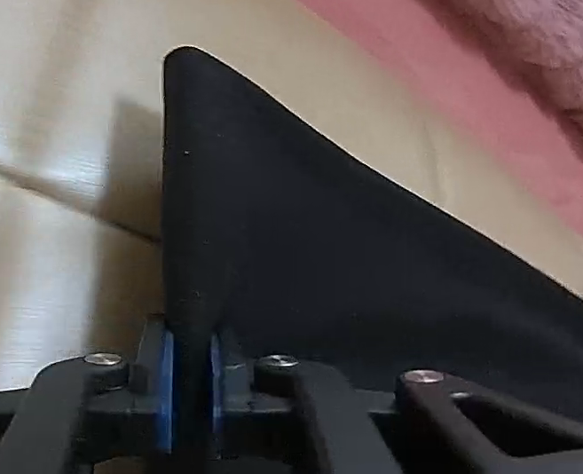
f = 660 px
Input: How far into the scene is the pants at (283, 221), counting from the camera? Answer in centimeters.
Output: 20.2 cm
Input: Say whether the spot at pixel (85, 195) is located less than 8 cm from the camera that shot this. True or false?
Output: false
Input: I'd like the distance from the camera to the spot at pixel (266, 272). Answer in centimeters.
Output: 19.1 cm
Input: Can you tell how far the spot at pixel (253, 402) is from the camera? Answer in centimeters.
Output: 10.6 cm
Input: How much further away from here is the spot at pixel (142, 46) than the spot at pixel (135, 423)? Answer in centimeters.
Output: 13.3 cm
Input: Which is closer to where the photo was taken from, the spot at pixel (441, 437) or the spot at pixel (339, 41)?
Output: the spot at pixel (441, 437)
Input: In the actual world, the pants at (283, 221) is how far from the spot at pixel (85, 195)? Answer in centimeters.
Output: 6.1 cm
